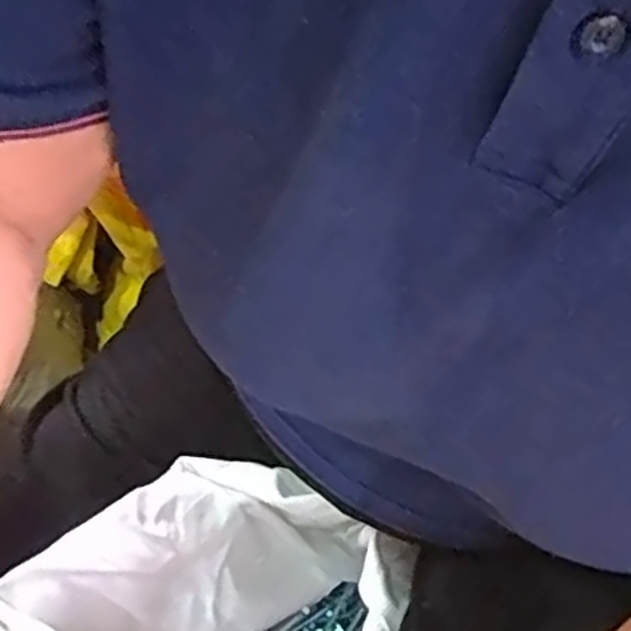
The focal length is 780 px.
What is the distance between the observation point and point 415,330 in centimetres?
26.3

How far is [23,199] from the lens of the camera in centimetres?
30.1

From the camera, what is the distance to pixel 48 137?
28.7cm

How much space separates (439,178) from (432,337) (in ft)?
0.187

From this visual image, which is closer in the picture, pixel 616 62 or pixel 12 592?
pixel 616 62

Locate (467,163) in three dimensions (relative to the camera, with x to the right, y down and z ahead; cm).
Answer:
(4.3, -4.3, 22.0)

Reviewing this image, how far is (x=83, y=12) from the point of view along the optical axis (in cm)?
23.5

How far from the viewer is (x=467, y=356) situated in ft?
0.845

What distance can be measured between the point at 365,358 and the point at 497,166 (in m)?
0.096

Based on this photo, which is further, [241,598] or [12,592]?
[241,598]

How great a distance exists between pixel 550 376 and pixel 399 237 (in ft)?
0.220

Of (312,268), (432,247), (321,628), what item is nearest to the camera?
(432,247)

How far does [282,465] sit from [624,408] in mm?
339

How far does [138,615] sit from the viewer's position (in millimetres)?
496

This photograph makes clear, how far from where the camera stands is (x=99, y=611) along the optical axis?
0.495 m

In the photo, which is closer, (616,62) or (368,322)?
(616,62)

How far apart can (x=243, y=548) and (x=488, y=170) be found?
0.412 meters

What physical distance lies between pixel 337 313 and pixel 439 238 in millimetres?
53

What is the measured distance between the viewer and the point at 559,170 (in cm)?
20.8

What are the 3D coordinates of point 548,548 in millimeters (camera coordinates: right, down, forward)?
(98, 98, 314)

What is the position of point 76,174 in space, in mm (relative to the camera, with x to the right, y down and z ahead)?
(-91, -54, 310)

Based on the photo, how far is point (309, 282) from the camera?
0.275m

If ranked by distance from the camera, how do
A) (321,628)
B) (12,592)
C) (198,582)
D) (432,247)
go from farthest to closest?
(321,628) > (198,582) > (12,592) > (432,247)
